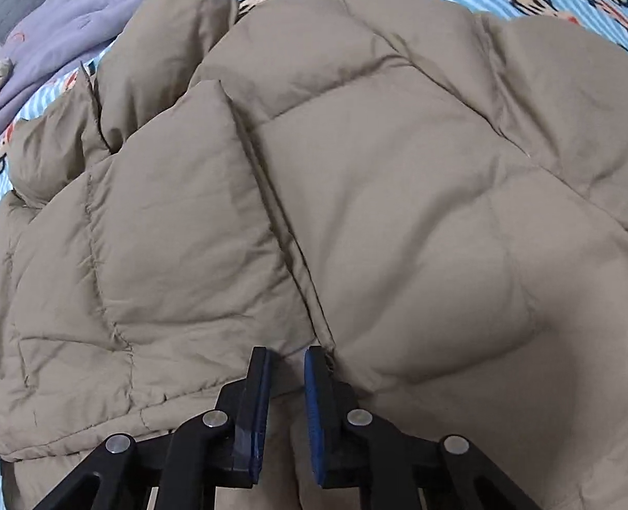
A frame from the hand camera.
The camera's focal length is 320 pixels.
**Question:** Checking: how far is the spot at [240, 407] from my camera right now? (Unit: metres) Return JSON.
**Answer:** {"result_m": 0.078}

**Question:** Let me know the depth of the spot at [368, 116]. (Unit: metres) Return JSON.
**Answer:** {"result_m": 0.124}

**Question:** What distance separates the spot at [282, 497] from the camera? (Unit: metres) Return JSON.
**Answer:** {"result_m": 0.093}

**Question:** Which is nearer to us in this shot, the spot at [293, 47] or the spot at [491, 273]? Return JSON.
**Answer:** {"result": "spot at [491, 273]"}

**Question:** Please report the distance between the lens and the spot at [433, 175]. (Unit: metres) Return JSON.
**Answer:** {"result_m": 0.110}

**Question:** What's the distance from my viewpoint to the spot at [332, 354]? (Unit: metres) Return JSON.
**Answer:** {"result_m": 0.109}

